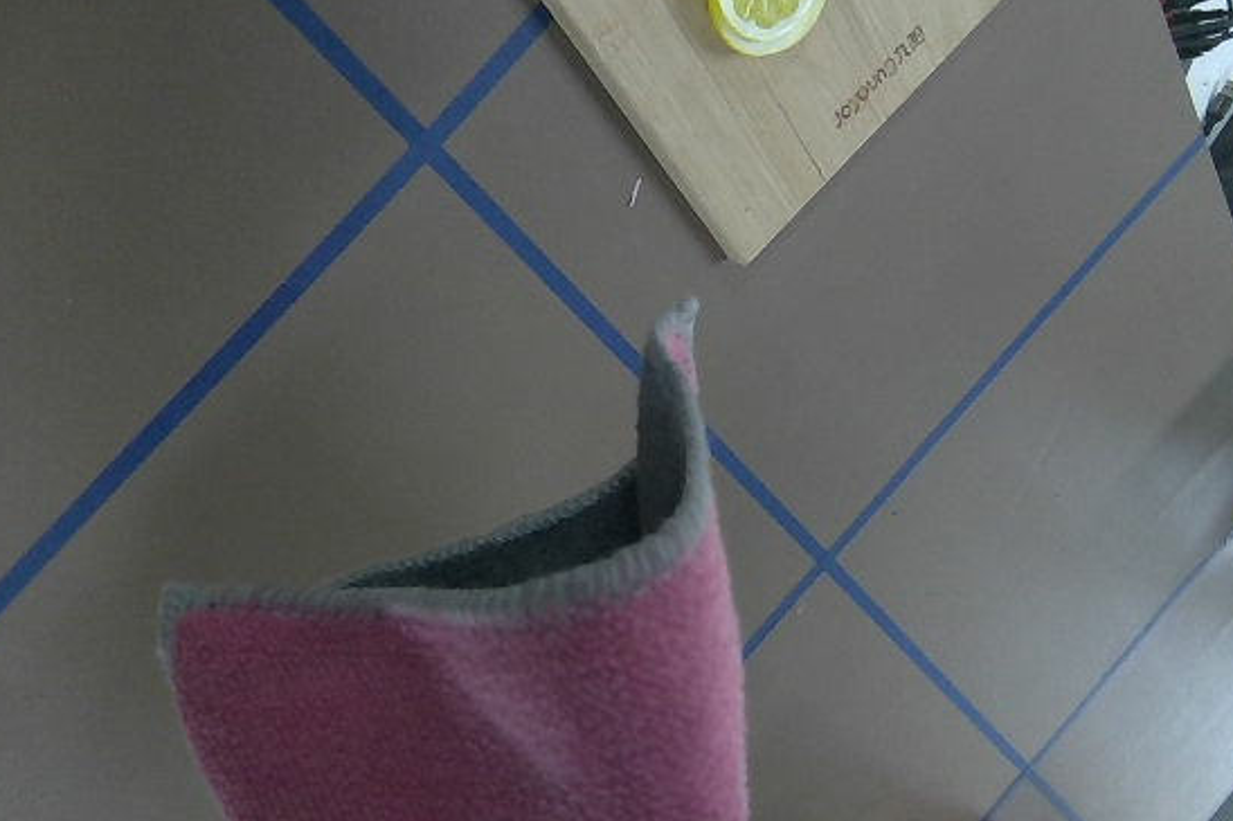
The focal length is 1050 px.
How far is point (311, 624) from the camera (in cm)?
16.6
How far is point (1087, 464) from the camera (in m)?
0.807
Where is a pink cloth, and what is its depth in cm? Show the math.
Position in the image: (475, 743)
Edges: (175, 695), (734, 616)
Size in the image = √((734 - 175)² + (695 - 616)²) = 565 px
Real size ≈ 9.5 cm
Depth = focal length × real size / size in the image = 1050 × 9.5 / 565 = 17.7 cm
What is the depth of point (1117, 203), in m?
0.710
